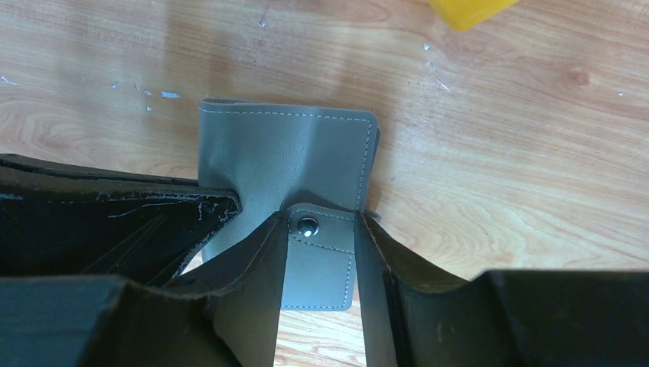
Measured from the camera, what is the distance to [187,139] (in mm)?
159

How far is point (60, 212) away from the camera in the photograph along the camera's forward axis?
0.092m

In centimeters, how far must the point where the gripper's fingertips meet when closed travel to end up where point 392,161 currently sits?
4.8

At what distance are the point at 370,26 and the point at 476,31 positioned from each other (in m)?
0.042

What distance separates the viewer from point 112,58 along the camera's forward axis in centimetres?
14.7

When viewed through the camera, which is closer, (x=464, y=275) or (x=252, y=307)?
(x=252, y=307)

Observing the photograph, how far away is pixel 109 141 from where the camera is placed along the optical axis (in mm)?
163

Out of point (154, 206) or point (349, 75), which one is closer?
point (154, 206)

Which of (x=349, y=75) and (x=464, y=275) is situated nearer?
(x=349, y=75)

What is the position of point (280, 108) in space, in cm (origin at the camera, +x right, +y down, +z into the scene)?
(-1.6, -2.9, 13.3)

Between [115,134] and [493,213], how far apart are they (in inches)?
7.49

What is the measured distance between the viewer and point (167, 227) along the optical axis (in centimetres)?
12.4

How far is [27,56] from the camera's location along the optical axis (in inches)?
5.89

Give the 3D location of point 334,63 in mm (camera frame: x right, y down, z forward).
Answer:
(6, -50, 140)

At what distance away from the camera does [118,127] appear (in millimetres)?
159

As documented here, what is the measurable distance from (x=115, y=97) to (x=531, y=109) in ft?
0.618

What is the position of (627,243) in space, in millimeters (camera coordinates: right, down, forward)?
(151, 31, 161)

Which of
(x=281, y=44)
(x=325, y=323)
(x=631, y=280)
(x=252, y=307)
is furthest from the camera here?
(x=325, y=323)

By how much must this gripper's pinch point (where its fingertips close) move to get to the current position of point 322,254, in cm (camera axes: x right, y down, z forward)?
(0.7, 1.7, 0.7)

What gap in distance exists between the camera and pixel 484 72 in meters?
0.136

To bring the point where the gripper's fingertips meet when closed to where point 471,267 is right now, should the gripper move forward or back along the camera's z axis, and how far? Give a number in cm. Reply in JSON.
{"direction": "forward", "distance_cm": 2.4}

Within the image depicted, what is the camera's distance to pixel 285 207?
149 millimetres

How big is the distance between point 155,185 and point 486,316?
11.7cm

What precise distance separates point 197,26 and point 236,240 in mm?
96

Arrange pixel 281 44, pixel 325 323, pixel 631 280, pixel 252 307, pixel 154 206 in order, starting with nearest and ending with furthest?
pixel 631 280 → pixel 252 307 → pixel 154 206 → pixel 281 44 → pixel 325 323

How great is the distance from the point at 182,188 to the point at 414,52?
109 millimetres

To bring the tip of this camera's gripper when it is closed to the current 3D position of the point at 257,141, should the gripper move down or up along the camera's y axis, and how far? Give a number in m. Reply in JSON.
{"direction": "up", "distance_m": 0.035}
